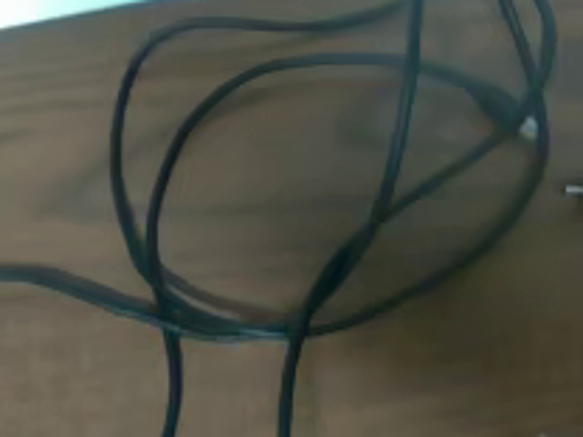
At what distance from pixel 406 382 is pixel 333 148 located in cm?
11.0

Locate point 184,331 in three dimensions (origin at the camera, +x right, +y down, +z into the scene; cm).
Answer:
(-4.5, 4.7, 37.9)

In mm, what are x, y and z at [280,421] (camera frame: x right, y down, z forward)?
(-5, 80, 364)

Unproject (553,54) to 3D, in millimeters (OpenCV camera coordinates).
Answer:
(111, -71, 438)

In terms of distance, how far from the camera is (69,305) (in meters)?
0.39

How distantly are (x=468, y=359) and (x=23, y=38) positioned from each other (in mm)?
262

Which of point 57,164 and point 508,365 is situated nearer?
point 508,365

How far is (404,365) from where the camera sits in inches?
14.71

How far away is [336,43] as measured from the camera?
0.44 m

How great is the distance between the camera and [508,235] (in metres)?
0.40

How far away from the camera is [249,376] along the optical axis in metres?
0.37

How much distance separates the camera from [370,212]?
1.326 ft

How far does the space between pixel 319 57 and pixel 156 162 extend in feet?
0.29

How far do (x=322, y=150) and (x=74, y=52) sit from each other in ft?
0.44

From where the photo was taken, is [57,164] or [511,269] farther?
[57,164]

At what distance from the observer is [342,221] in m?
0.40

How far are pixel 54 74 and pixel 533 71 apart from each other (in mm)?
219

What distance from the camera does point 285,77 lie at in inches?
17.22

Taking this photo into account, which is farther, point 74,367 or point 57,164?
point 57,164

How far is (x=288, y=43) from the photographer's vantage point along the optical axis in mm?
445
